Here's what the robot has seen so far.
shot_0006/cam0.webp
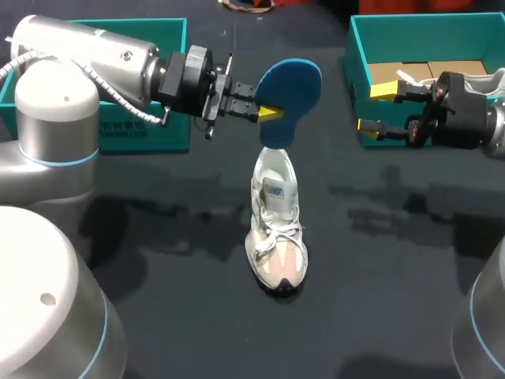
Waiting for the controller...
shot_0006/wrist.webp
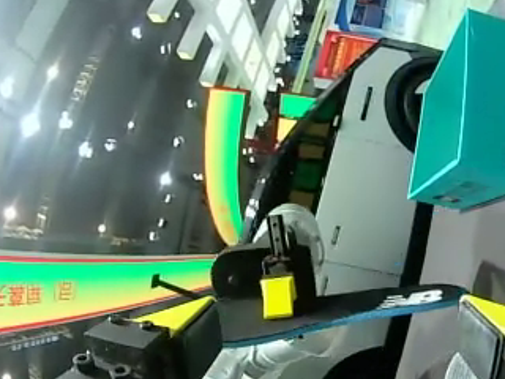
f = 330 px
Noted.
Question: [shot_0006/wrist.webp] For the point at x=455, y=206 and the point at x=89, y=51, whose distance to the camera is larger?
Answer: point at x=89, y=51

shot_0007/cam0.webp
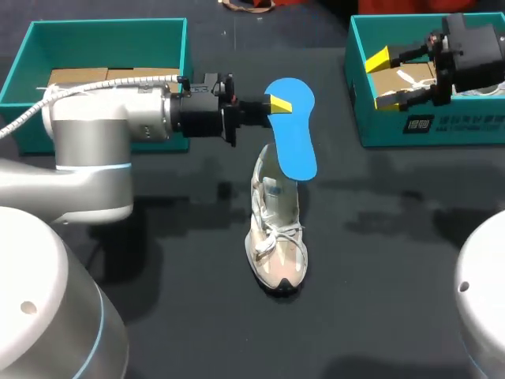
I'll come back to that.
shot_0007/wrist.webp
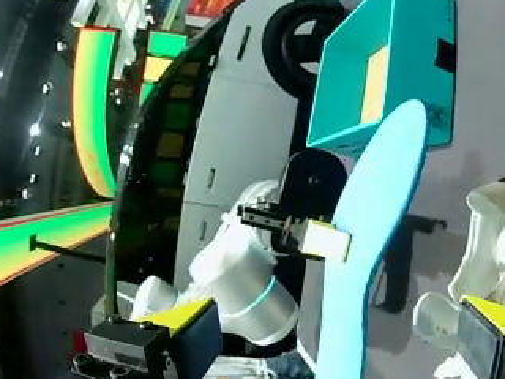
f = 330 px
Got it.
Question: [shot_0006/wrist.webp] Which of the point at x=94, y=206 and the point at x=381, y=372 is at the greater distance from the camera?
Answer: point at x=94, y=206

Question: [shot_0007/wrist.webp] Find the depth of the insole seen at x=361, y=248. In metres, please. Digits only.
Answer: 0.21

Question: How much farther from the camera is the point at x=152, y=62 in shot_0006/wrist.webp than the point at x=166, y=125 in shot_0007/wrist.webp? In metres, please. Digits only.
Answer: 3.63

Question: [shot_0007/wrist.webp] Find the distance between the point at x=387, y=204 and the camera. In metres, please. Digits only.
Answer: 0.20

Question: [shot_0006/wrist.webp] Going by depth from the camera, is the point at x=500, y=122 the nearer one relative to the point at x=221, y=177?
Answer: Yep.

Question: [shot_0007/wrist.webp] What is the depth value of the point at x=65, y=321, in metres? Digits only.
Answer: 5.94

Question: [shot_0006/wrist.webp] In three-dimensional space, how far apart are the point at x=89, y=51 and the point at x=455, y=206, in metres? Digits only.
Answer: 6.24

